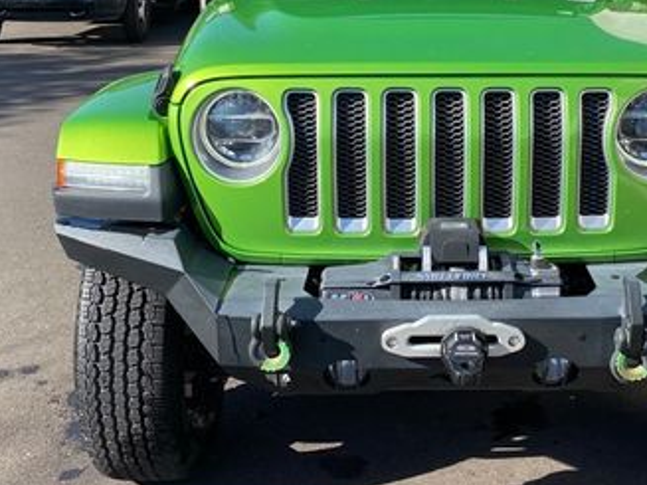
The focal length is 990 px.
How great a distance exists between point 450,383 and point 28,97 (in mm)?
7986

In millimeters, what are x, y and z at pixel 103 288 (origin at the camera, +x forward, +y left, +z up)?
(2940, 624, -126)

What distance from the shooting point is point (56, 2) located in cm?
1258

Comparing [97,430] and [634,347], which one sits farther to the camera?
[97,430]

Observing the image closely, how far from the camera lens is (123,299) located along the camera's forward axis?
291 cm

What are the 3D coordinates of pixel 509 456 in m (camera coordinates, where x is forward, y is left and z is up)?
(3.43, -0.64, -0.73)

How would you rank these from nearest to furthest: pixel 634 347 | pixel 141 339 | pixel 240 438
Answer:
pixel 634 347, pixel 141 339, pixel 240 438

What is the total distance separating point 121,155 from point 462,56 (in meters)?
0.96

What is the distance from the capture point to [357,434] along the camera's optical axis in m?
3.62

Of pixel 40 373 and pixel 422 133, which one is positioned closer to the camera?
pixel 422 133

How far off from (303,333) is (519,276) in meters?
0.59

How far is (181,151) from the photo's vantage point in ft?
9.14

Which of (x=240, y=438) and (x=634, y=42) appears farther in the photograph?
(x=240, y=438)

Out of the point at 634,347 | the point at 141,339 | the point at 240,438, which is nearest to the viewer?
the point at 634,347

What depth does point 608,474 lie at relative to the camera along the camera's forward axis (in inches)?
129

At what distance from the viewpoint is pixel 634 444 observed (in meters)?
3.45

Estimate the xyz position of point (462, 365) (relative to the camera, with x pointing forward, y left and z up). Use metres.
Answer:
(2.52, -0.35, -0.31)

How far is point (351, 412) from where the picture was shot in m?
3.77

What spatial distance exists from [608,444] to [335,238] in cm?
137

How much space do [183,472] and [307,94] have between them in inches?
51.0

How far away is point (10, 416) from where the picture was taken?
3.82 metres

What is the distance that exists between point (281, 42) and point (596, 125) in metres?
0.92

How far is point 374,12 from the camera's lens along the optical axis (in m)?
3.02
